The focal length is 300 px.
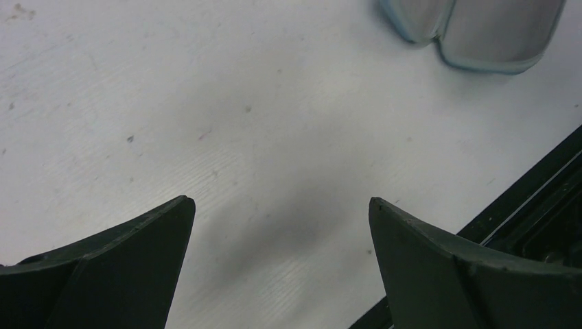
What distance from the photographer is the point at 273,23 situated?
10.16 inches

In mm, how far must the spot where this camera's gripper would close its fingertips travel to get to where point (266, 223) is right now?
93

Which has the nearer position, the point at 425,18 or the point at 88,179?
the point at 88,179

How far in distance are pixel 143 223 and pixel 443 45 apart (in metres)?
0.29

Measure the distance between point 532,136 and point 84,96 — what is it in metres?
0.40

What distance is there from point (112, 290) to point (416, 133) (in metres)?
0.26

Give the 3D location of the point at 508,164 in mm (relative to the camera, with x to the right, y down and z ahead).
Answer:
(209, -4, 281)

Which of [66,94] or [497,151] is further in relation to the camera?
[497,151]

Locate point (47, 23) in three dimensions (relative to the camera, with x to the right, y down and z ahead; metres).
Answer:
(-0.188, -0.112, 0.228)

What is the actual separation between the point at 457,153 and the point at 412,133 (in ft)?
0.16

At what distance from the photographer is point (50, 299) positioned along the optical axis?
0.204 feet

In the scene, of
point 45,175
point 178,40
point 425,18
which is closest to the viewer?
point 45,175

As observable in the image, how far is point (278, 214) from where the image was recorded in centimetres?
24.0

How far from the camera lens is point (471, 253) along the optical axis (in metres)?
0.08

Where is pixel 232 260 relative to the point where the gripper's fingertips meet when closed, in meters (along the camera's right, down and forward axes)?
(-0.039, 0.055, 0.080)

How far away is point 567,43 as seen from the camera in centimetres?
30.9

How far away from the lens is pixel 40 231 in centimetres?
21.1

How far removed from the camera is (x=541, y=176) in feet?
0.94

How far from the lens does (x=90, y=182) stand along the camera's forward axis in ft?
0.72

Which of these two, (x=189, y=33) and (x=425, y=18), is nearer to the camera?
(x=189, y=33)

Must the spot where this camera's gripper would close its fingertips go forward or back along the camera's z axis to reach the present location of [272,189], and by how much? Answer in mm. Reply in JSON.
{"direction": "forward", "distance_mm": 92}

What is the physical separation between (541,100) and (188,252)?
1.192 feet

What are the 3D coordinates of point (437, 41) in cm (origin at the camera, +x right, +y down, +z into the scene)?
(14.3, -12.2, 28.3)

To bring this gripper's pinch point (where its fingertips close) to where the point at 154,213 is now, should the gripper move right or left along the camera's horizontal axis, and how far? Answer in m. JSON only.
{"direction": "left", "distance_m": 0.048}

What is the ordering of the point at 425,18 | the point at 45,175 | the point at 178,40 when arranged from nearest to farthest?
1. the point at 45,175
2. the point at 178,40
3. the point at 425,18

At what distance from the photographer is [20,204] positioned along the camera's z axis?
0.21 meters

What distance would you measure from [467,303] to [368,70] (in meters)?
0.24
